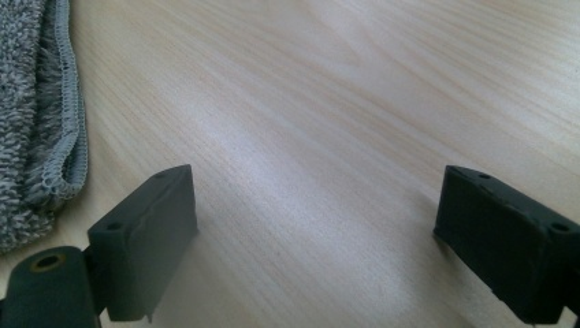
Any idea how far the surface at (550, 38) is from the surface at (393, 287)? Answer: 149 mm
What's the depth of the surface at (92, 175) in this frame? Answer: 113 mm
distance camera the surface at (550, 38) Answer: 146 mm
What is the depth separation between the surface at (393, 287) and the surface at (207, 149), the farther of the two? Answer: 25 mm
For this image, determine the depth of the surface at (333, 62). Answer: 140 mm
Is the surface at (302, 122) at less than 190 mm from the camera? Answer: Yes
dist the surface at (302, 122) to the surface at (92, 175)? Answer: 84 mm
How far are the surface at (207, 149) and the surface at (333, 62) from each other? Answer: 71 mm
